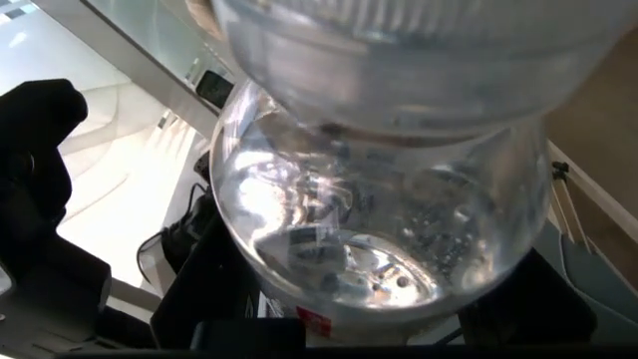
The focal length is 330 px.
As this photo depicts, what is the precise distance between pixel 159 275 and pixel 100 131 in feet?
5.134

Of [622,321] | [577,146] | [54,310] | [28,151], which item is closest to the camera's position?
[28,151]

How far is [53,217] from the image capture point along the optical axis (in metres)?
0.228

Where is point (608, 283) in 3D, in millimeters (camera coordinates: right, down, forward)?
(884, 324, 974)

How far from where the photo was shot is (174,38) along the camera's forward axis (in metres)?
2.231

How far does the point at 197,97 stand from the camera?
7.316 feet

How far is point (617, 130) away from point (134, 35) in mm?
2321

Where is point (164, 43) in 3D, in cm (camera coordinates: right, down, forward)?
(-102.0, -89.6, 215.5)

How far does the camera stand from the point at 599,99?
0.629m

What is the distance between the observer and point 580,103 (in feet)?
2.127

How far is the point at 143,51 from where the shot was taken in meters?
1.959

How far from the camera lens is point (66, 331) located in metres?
0.257

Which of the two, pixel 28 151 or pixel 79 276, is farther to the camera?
pixel 79 276

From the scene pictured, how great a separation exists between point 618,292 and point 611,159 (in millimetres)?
662

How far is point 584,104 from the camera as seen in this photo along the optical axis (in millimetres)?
643

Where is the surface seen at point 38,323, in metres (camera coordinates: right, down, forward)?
(-0.215, 0.113, 0.247)

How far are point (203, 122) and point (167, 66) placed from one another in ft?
1.384

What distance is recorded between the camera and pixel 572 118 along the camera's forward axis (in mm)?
644

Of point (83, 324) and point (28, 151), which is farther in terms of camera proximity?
point (83, 324)

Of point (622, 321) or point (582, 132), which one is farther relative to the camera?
point (622, 321)

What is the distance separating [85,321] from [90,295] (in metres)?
0.022

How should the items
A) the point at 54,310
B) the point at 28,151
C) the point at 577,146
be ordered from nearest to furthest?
the point at 28,151
the point at 54,310
the point at 577,146

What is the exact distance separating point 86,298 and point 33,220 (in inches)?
3.13
